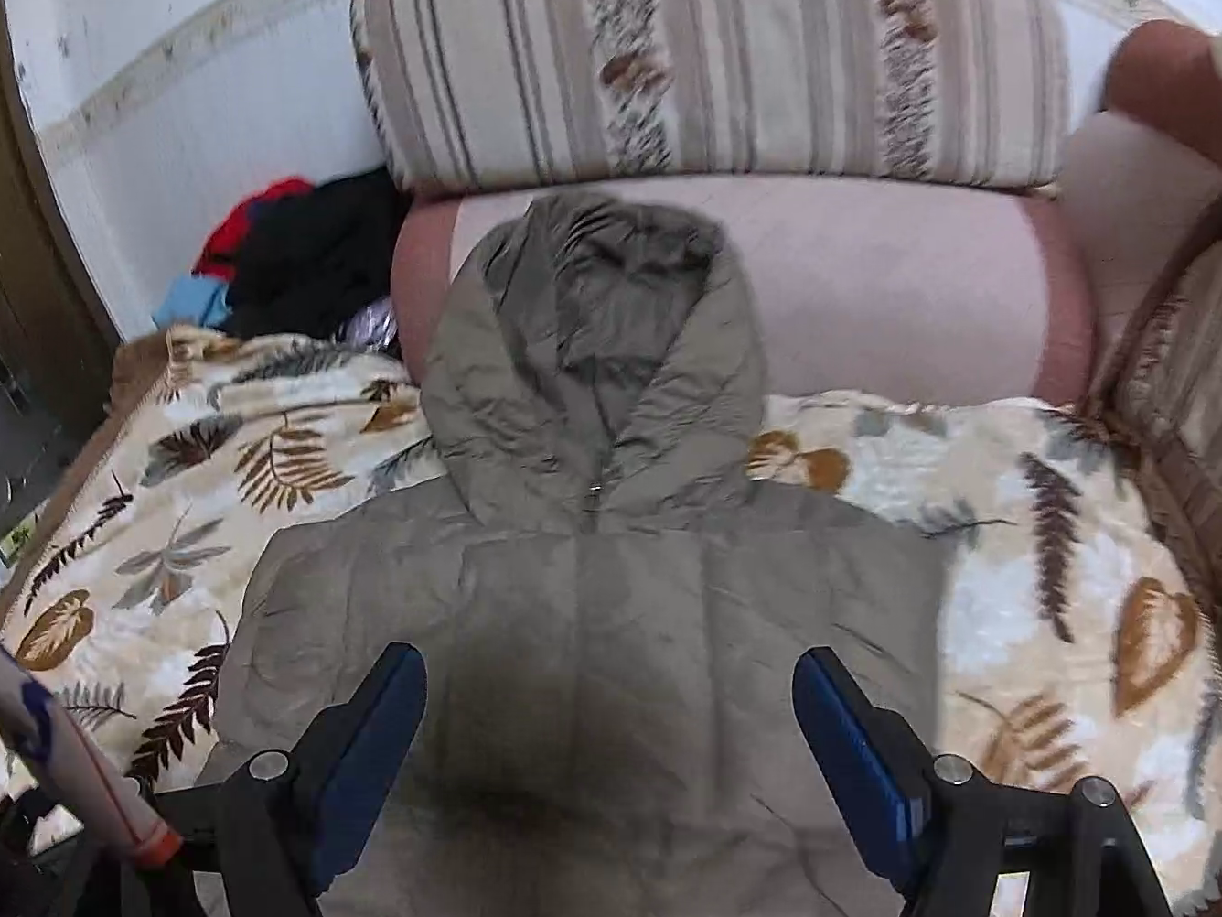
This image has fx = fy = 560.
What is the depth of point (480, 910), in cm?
23.3
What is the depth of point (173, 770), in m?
0.297
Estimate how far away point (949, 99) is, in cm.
38.7
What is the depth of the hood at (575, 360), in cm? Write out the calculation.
Real span ~ 26.6 cm
Edge pixels: (428, 360), (762, 360)
Span in the image = 762 - 428 = 334 px
Depth = focal length * real span / span in the image = 560 * 26.6 / 334 = 44.6 cm
